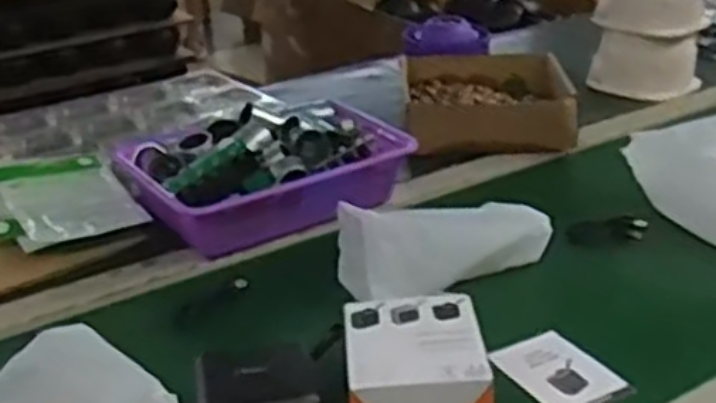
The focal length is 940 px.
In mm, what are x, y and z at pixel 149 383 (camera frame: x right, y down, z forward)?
(-145, 126, 653)

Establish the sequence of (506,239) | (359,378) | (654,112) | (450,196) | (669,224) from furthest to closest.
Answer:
1. (654,112)
2. (450,196)
3. (669,224)
4. (506,239)
5. (359,378)

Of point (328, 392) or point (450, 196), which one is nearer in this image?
point (328, 392)

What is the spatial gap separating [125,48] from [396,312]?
2.125 metres

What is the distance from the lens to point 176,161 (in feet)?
3.225

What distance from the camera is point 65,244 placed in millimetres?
943

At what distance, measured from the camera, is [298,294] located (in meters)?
0.884

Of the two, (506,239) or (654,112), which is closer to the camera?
(506,239)

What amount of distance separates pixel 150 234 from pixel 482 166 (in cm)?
40.9

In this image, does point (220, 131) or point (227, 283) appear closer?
point (227, 283)

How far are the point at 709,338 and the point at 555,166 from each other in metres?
0.293

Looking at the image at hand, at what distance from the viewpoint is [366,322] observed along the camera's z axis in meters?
0.719

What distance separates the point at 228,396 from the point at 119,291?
270 millimetres

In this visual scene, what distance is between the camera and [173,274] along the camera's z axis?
36.05 inches

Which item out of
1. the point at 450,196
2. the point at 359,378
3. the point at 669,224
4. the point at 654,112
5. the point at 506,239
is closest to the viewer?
the point at 359,378

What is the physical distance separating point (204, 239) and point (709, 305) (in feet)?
1.624

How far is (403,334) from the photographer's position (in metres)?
0.701

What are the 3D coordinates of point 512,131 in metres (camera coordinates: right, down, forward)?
(0.187, -0.085, 1.143)

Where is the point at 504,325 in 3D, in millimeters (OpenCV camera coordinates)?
(147, 125, 948)

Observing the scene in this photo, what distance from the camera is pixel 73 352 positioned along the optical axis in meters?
0.695

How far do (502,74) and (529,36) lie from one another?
416mm

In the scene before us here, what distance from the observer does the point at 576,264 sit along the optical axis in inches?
37.41

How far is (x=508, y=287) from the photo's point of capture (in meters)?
0.951
